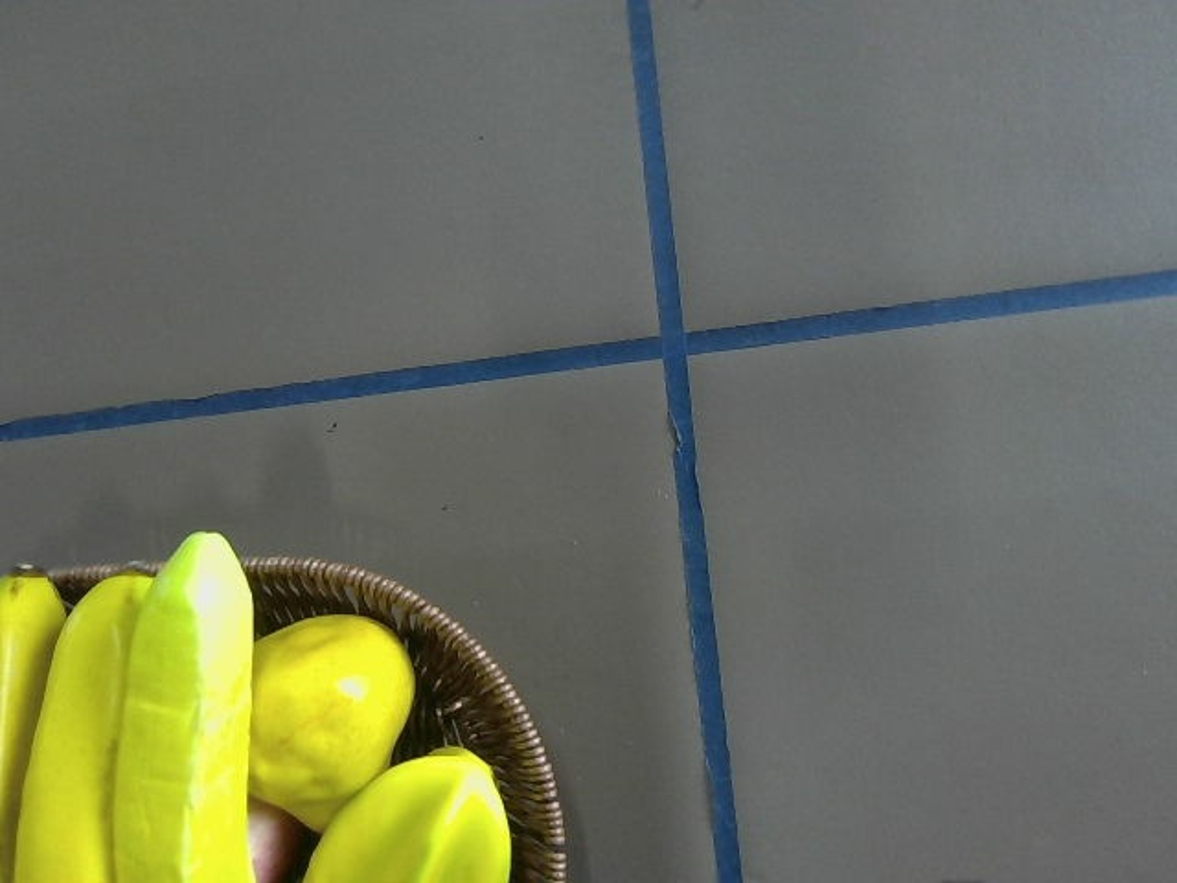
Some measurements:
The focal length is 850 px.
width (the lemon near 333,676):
54 millimeters
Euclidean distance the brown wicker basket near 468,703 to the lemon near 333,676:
68 millimeters
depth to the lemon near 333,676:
308 millimeters
